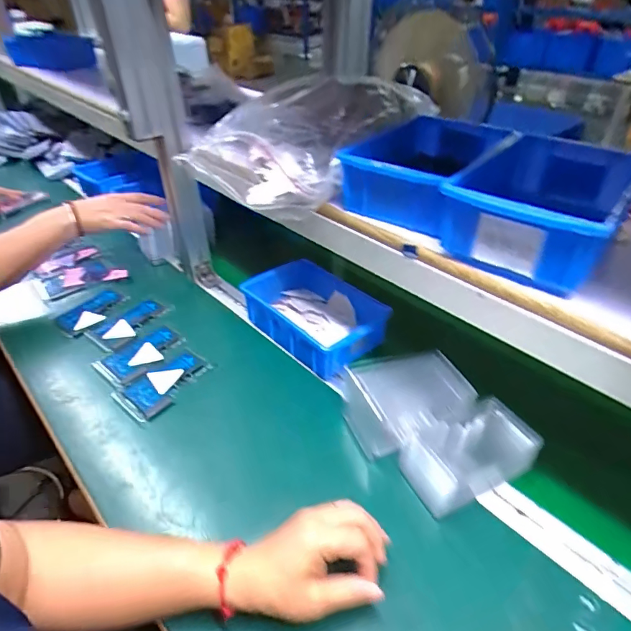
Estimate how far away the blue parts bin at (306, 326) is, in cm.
66.9
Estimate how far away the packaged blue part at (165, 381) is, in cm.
59.7
